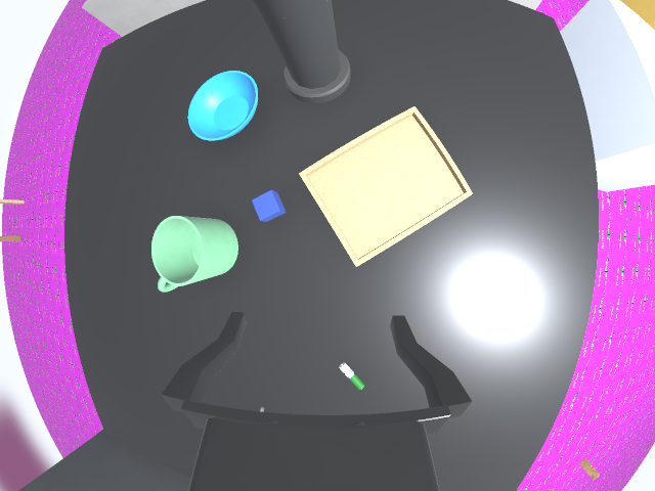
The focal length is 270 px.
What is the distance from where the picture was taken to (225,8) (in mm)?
323

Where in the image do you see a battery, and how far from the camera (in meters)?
[351,375], 0.315 meters

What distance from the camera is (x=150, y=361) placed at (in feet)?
1.202

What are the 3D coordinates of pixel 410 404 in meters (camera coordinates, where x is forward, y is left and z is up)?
(0.317, -0.118, -0.225)

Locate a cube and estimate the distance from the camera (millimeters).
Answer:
[268, 206], 299 millimeters

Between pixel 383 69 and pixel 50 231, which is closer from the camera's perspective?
pixel 383 69

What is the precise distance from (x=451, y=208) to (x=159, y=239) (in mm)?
352

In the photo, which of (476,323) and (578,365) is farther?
(578,365)

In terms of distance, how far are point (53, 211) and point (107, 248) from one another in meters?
2.138

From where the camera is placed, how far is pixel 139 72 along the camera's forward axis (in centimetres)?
34.8

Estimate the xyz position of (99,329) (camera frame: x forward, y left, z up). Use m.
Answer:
(0.383, 0.462, -0.171)

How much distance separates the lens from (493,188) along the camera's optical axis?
11.52 inches

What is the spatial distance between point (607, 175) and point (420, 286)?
1.239m

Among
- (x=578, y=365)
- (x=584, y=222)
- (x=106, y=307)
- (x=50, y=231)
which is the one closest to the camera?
(x=584, y=222)

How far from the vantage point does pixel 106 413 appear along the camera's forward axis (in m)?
0.404

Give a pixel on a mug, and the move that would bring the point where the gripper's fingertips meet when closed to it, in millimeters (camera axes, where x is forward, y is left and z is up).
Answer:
(185,250), offset (169, 185, 40)

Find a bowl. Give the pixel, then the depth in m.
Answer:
(223, 105), 0.325 m

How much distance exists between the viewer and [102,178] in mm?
364

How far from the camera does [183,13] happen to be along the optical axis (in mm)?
333

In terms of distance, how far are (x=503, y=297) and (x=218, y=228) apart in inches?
14.69

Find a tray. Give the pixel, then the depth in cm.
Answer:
(386,184), 30.6 cm

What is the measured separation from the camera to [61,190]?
1333mm
